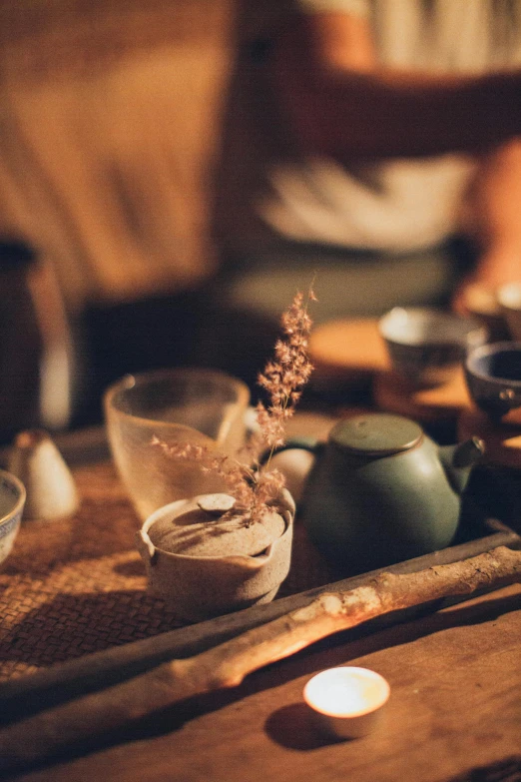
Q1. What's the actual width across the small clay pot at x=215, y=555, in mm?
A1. About 92 mm

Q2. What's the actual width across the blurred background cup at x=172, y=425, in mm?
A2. About 110 mm

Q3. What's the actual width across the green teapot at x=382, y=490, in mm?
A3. About 130 mm

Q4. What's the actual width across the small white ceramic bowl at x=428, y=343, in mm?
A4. About 85 mm

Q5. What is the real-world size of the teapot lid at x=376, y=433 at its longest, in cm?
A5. About 6.3 cm

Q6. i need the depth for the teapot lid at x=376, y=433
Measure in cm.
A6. About 69.5 cm

